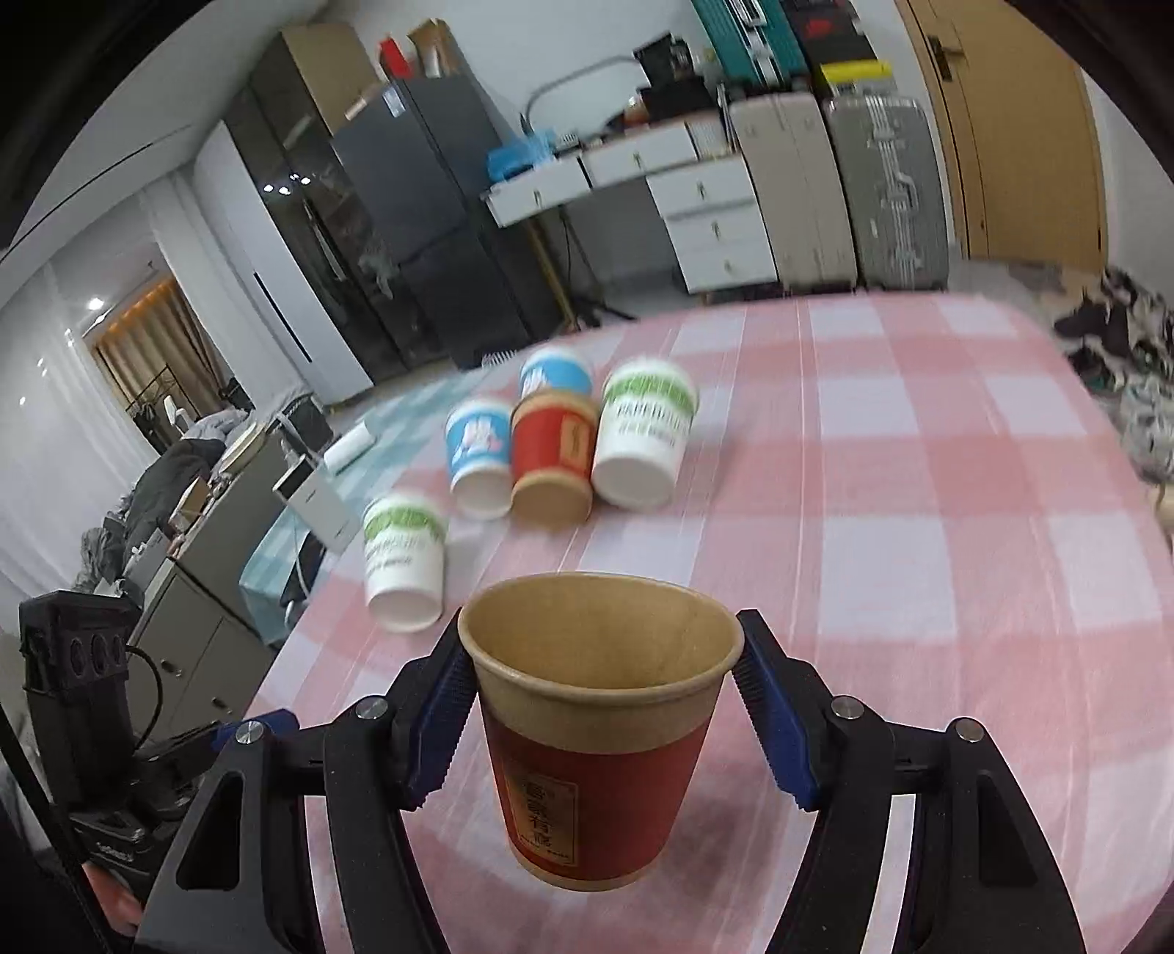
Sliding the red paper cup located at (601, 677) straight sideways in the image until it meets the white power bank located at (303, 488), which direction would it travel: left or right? left
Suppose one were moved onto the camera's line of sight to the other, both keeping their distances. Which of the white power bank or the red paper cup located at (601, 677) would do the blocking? the red paper cup
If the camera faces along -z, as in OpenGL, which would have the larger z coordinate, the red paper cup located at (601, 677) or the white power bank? the red paper cup
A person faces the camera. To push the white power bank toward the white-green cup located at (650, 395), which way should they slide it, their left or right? left
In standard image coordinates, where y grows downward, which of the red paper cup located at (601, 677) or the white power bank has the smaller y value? the white power bank
